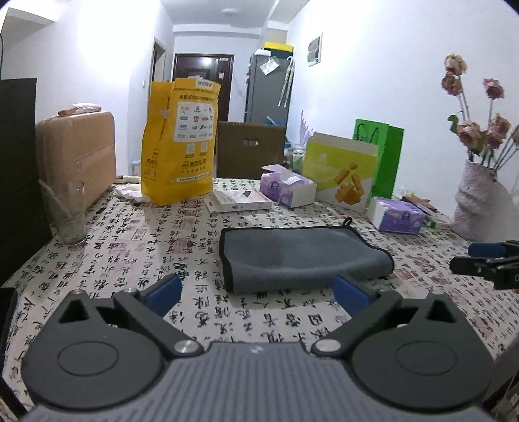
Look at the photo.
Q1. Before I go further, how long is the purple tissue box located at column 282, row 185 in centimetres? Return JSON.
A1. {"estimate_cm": 16.4}

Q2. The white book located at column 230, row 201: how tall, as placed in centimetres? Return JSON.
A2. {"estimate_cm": 2.1}

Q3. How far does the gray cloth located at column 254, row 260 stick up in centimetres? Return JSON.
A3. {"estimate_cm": 3.1}

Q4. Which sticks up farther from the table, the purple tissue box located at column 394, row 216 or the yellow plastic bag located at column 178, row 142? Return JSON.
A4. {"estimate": "yellow plastic bag"}

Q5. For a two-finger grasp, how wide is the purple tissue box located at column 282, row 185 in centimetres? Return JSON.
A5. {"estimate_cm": 9.1}

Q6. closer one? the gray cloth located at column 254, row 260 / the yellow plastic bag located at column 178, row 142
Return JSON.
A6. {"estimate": "gray cloth"}

